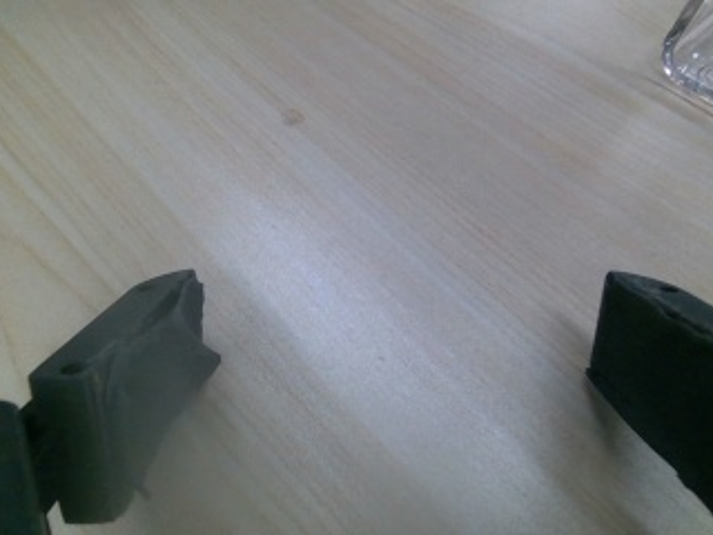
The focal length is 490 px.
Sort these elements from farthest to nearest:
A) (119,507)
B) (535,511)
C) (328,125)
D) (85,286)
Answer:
(328,125), (85,286), (535,511), (119,507)

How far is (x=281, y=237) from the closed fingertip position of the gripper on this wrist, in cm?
3.0

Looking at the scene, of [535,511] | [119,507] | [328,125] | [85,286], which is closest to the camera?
[119,507]

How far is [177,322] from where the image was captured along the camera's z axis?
0.078 m

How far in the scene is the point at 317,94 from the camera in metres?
0.141

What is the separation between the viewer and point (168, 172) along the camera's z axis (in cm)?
12.7

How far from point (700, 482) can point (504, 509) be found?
0.111ft

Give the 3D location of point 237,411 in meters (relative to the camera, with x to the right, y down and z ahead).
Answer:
(-0.024, 0.029, 0.098)

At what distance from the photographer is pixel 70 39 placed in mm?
154

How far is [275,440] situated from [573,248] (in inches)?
3.17

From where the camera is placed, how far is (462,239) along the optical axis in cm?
11.7

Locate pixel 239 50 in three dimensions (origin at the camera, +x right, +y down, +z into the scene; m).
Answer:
(-0.037, -0.068, 0.151)

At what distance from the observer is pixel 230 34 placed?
0.154 metres

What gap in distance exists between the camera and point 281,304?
109mm

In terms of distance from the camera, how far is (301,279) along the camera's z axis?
11.2 cm

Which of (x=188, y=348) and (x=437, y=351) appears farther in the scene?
(x=437, y=351)

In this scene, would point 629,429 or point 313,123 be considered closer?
point 629,429

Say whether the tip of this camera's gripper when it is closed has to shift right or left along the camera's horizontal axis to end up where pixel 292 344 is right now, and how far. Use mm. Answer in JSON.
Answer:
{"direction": "left", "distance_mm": 22}

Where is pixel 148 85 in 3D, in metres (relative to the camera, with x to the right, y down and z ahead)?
(-0.062, -0.054, 0.143)

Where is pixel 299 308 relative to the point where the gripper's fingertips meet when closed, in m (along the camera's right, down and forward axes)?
(-0.021, 0.003, -0.004)

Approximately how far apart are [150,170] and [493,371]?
0.099 metres

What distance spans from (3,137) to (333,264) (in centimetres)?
10.2

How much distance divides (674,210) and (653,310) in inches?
2.46

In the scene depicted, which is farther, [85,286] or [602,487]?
[85,286]

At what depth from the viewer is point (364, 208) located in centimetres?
12.1

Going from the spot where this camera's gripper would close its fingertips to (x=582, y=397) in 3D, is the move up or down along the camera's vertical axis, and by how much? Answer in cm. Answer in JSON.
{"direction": "down", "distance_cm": 2.0}
